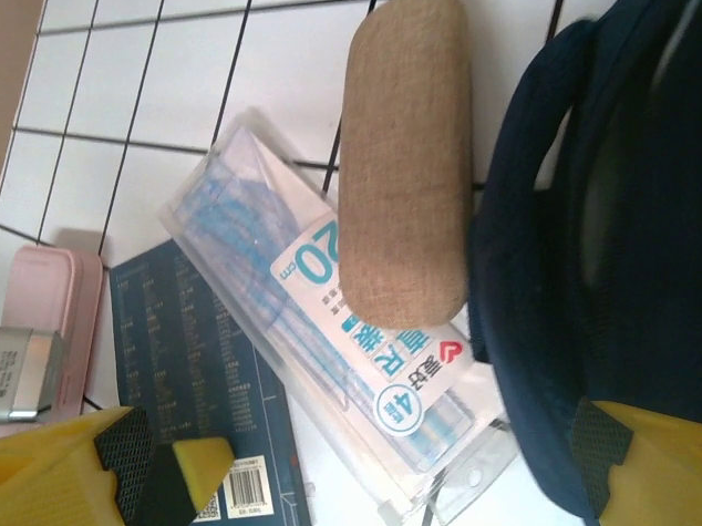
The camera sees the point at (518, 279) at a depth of 0.132 m.
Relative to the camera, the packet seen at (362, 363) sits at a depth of 0.217 m.
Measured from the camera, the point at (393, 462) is 0.206 m away.
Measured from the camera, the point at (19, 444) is 0.073 m away.
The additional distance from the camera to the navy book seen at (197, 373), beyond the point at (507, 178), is 0.127 m.
